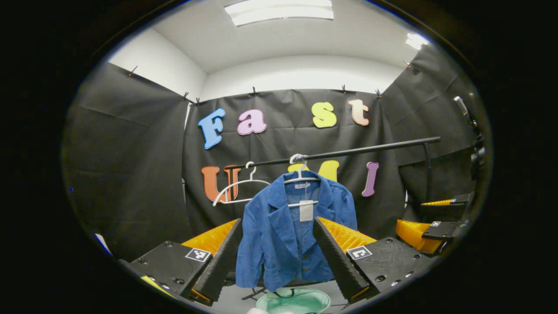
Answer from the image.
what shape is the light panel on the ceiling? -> roughly rectangular
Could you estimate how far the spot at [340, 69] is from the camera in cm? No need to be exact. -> That's 131 centimeters.
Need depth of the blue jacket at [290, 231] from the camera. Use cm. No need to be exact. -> Its depth is about 40 centimeters.
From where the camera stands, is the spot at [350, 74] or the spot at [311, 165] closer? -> The spot at [311, 165] is closest.
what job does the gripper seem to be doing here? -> handling clothes on hangers
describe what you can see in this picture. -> a round fisheye view shows a blue jacket on a white hanger, with black and yellow gripper parts on both sides. behind it are a dark rail, an empty hanger and black curtains with big colorful letters stuck on them. something pale green sits below the jacket, and there are white walls and lights up top.
